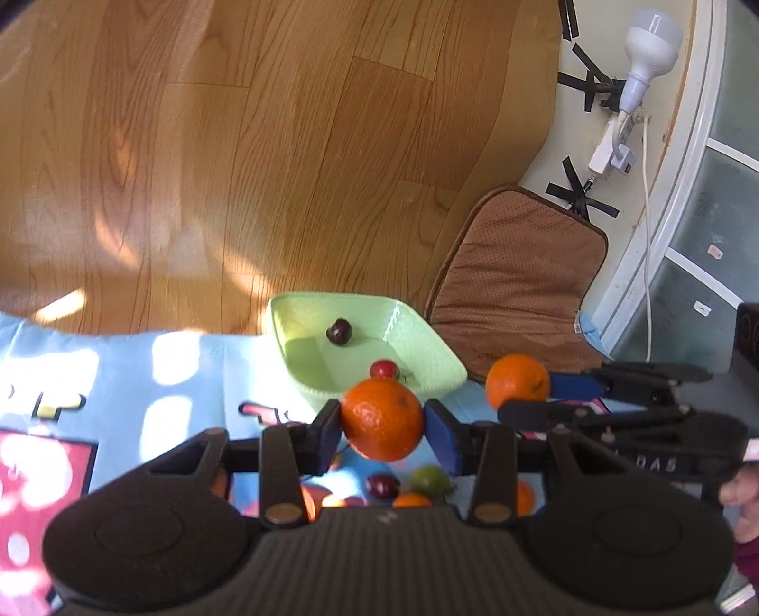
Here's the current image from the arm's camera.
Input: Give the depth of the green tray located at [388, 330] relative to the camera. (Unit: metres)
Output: 0.441 meters
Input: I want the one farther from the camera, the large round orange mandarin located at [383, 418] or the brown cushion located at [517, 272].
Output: the brown cushion
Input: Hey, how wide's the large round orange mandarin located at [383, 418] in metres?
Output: 0.034 meters
